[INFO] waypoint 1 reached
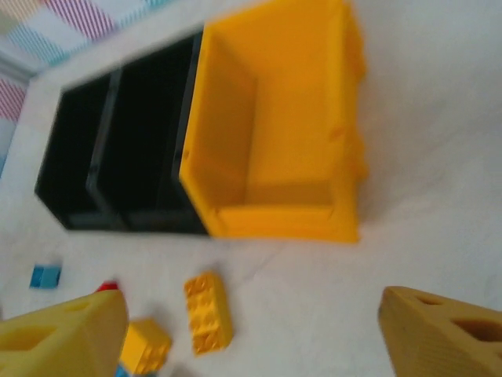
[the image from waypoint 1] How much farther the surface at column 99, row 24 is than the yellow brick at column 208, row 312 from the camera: 12 inches.
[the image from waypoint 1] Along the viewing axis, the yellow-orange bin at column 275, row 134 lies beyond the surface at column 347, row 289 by 3 inches.
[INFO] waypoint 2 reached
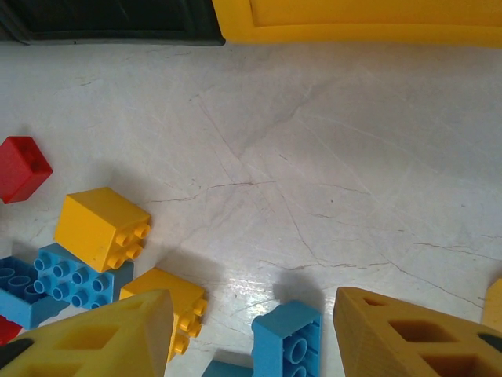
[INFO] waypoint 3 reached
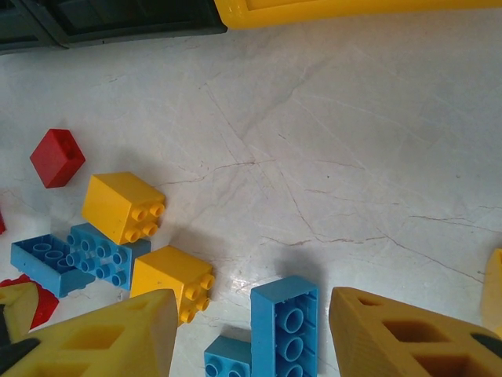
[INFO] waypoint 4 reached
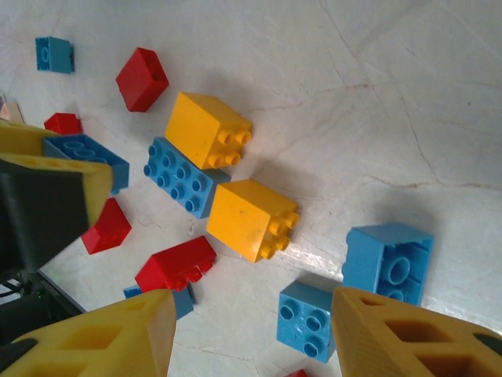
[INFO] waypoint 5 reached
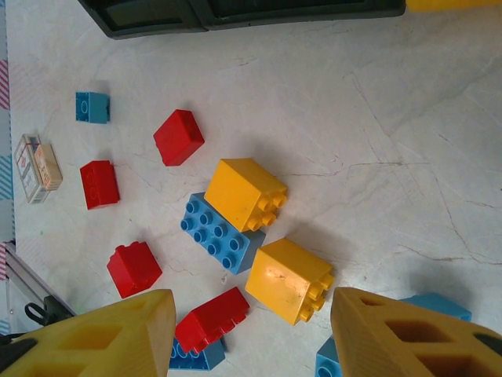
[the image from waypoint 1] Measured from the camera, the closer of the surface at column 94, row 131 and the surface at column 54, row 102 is the surface at column 94, row 131.
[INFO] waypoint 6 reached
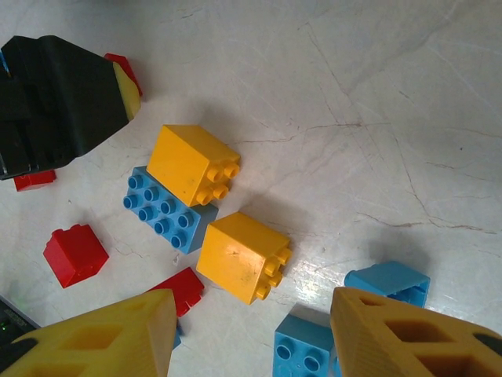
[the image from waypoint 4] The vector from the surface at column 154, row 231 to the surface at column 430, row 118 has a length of 9 inches.
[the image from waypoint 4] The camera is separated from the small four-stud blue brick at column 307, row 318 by 7 inches.
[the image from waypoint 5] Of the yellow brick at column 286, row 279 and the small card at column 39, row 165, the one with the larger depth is the small card.
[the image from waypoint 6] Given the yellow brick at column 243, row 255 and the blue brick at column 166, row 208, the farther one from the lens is the blue brick.
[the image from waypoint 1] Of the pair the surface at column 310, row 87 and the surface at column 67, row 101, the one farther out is the surface at column 67, row 101.
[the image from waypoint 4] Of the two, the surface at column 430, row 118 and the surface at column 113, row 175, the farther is the surface at column 113, row 175.
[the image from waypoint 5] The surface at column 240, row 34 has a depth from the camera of 9 inches.
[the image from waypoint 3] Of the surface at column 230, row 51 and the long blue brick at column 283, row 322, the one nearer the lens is the long blue brick at column 283, row 322.
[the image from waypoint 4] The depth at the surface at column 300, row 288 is 7 inches.
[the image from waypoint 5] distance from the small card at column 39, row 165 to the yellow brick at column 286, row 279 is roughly 16 inches
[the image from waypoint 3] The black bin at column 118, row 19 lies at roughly 7 inches from the camera.
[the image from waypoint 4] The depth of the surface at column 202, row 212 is 8 inches.
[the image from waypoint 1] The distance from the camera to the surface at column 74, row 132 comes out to 16 inches.
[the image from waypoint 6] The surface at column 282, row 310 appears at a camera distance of 8 inches.
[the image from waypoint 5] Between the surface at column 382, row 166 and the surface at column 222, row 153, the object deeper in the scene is the surface at column 222, row 153.
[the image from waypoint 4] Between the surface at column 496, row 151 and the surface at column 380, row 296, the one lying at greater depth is the surface at column 496, row 151.
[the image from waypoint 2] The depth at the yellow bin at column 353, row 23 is 4 inches.
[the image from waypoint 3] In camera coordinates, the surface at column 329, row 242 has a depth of 7 inches.
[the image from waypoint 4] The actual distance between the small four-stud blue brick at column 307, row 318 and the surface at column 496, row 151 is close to 5 inches.
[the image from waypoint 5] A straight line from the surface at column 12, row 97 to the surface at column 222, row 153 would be 19 inches long.
